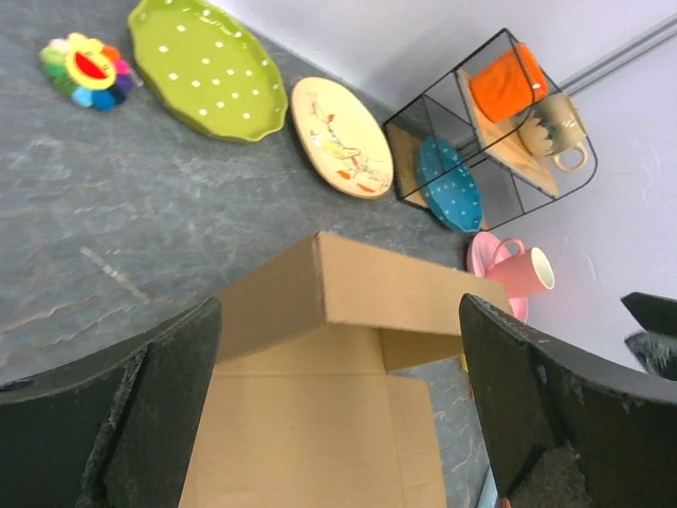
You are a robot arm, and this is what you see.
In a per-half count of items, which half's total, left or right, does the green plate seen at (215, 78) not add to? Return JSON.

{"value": "right"}

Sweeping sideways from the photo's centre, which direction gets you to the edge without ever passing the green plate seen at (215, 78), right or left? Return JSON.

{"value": "right"}

